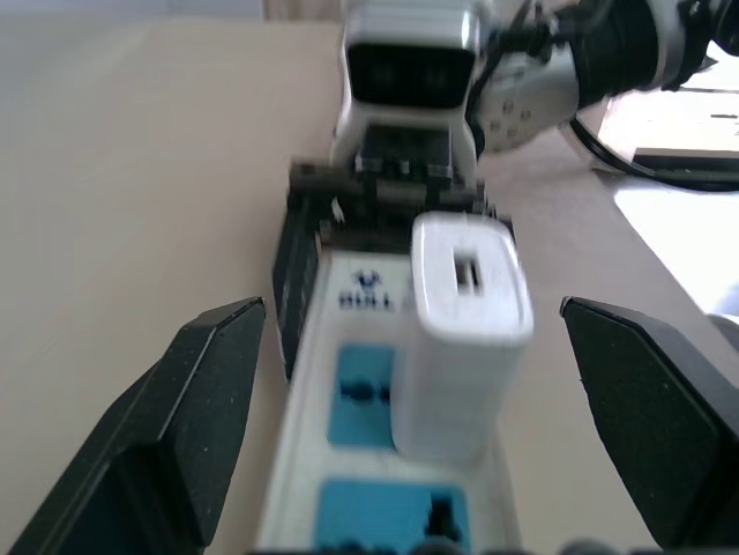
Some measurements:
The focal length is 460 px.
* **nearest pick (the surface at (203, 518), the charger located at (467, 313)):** surface at (203, 518)
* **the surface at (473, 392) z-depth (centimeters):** 9.6
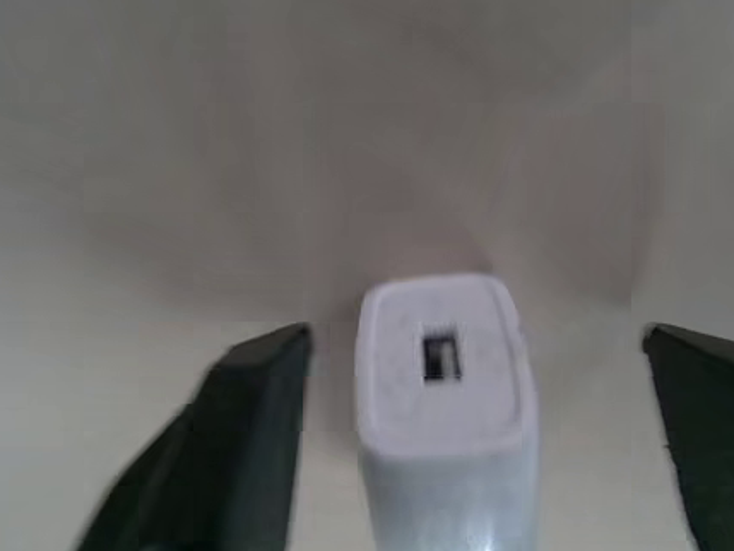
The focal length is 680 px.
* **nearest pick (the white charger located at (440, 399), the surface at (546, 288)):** white charger located at (440, 399)
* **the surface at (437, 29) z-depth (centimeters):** 8.7
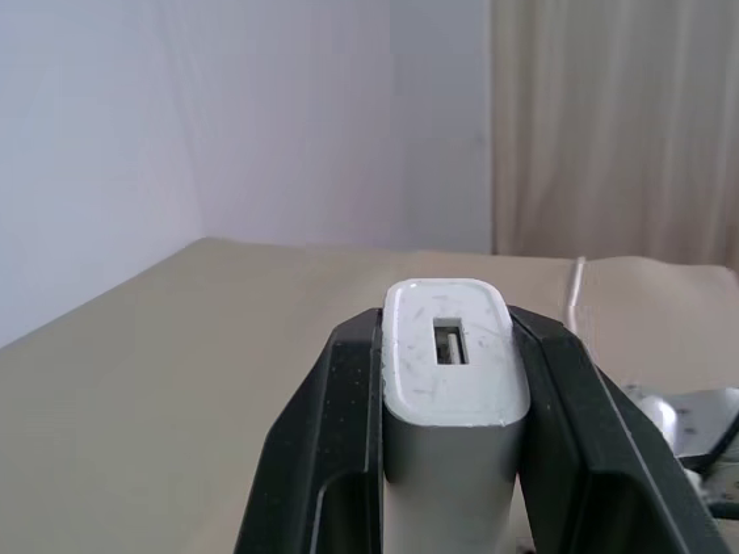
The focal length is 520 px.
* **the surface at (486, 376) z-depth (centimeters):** 7.5
